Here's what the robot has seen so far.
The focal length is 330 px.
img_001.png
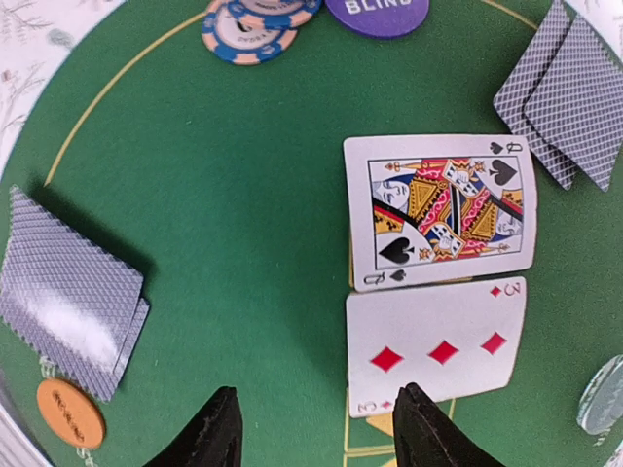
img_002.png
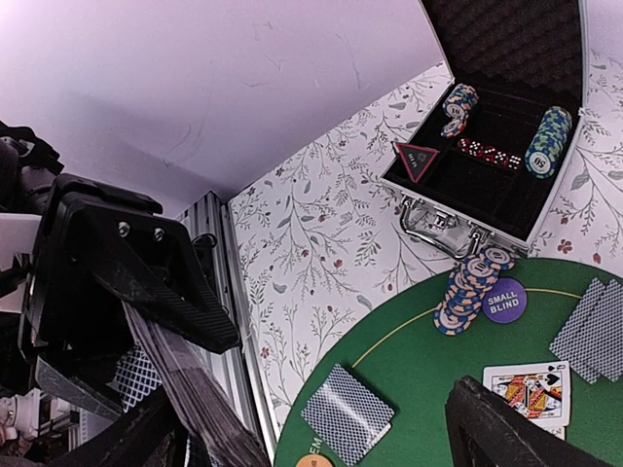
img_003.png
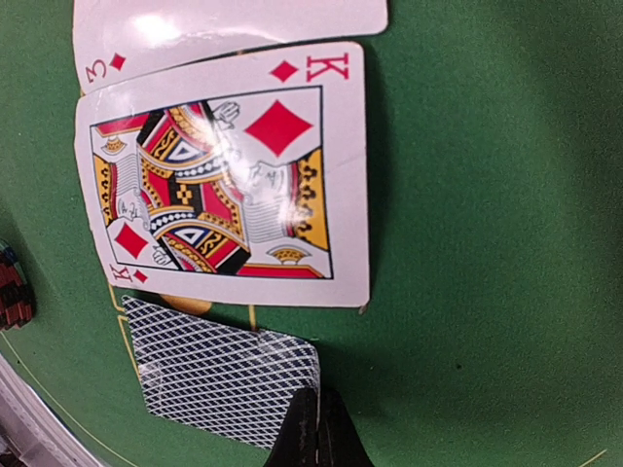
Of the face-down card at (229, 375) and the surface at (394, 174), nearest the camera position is the surface at (394, 174).
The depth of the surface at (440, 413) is 8.7 centimeters.
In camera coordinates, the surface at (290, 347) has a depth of 8.6 centimeters.
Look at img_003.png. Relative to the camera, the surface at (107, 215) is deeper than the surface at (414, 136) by 2.0 centimeters.
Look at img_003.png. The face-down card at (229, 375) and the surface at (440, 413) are 6.7 centimeters apart.
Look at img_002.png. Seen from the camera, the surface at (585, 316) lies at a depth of 23.1 centimeters.
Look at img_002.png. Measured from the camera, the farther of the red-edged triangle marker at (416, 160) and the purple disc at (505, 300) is the red-edged triangle marker.
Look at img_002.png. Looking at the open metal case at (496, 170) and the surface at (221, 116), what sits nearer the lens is the open metal case at (496, 170).
